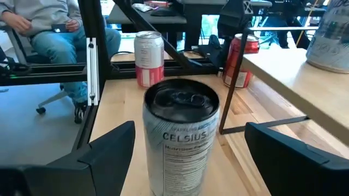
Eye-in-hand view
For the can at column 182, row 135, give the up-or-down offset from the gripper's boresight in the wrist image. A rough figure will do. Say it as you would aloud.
down one centimetre

